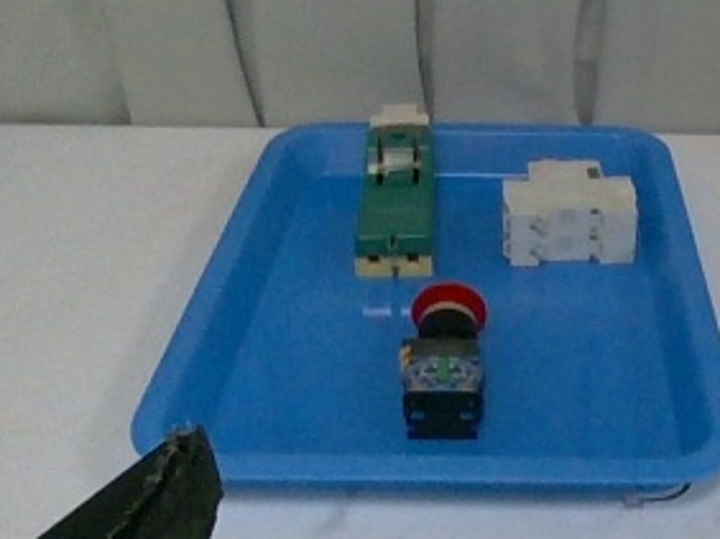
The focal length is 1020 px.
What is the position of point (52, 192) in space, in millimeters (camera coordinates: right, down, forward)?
(-201, -52, 713)

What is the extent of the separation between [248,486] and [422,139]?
0.275 metres

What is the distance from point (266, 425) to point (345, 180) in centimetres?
24.6

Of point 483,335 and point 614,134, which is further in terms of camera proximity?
point 614,134

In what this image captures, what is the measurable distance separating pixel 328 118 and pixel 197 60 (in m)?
0.094

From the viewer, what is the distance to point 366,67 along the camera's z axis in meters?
0.691

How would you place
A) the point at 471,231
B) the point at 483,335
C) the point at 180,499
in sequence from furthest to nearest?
the point at 471,231 → the point at 483,335 → the point at 180,499

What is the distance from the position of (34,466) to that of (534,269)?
0.900ft

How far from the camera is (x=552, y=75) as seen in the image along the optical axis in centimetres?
67.0

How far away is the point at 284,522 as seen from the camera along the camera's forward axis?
1.420 feet

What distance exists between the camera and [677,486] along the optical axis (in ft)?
1.392

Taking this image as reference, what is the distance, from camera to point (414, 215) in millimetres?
572

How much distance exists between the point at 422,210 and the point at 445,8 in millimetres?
159

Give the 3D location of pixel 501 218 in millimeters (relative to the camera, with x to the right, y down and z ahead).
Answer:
(89, -32, 627)

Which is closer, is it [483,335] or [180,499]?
[180,499]

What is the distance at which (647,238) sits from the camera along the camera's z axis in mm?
578

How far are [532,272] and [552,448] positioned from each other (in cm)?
14.6

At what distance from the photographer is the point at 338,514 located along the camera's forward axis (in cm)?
43.4

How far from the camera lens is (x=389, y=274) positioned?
572mm

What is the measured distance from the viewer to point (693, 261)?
0.520 m

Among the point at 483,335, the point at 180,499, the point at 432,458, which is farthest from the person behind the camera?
the point at 483,335

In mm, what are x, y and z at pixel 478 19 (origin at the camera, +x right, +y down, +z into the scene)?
(78, -163, 656)

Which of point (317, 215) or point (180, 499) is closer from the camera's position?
point (180, 499)
